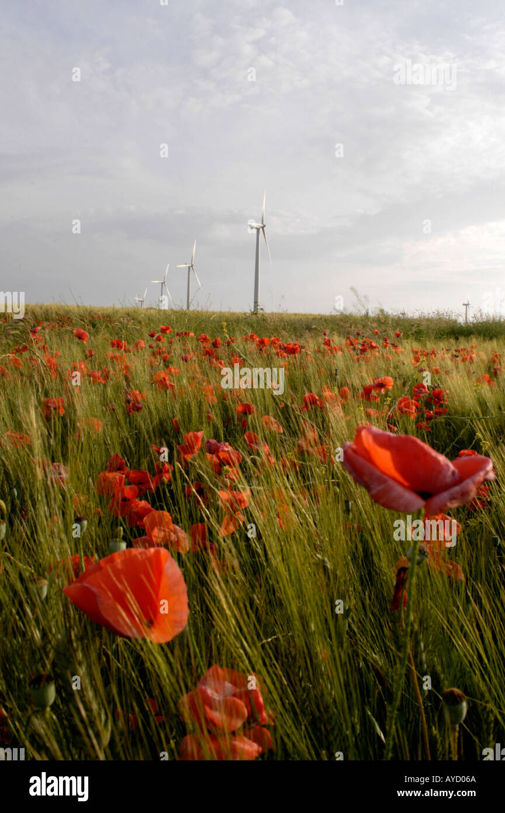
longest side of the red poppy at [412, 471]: 7.9 cm
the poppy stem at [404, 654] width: 0.3 cm
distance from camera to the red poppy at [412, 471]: 30.9 cm
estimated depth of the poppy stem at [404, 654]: 31.6 cm
